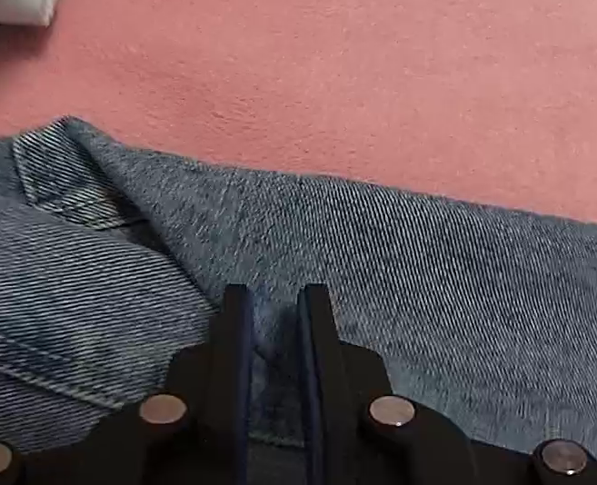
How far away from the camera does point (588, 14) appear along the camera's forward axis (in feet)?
0.621

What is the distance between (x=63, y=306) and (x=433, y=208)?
87 mm

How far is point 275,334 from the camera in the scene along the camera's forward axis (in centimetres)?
11.7

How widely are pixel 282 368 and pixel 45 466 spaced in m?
0.056

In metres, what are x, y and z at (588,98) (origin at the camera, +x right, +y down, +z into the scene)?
(0.103, -0.047, 0.172)

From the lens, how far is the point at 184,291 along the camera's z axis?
0.385 ft

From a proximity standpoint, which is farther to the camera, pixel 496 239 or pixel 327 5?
pixel 327 5

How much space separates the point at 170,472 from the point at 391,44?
0.459 feet

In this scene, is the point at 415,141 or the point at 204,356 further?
the point at 415,141

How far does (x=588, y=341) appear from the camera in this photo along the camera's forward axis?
0.123 m

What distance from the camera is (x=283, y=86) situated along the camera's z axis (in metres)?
0.152

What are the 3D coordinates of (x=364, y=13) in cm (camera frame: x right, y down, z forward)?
(2.2, -7.3, 16.7)

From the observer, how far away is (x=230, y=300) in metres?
0.108

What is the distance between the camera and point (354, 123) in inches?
5.99

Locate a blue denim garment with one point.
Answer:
[495,300]

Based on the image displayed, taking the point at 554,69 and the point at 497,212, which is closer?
the point at 497,212

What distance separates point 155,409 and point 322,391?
0.083 ft

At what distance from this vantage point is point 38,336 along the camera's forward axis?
0.348 ft
